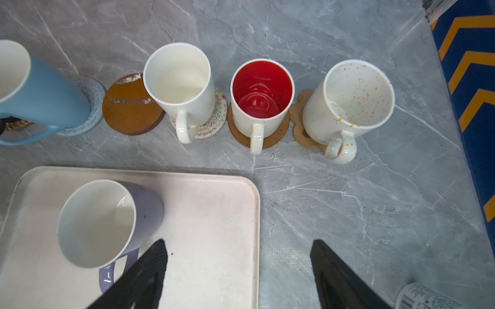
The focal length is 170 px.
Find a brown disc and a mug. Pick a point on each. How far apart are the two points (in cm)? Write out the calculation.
Brown disc: pixel (133, 114), depth: about 30.3 cm
Mug: pixel (351, 102), depth: about 28.3 cm
Difference across the image: about 36.8 cm
Depth difference = 30.3 - 28.3 = 2.0 cm
Total distance = sqrt(difference across the image^2 + depth difference^2) = sqrt(36.8^2 + 2.0^2) = 36.9 cm
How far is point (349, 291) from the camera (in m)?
0.063
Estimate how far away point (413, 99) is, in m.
0.329
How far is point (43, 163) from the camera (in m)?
0.293
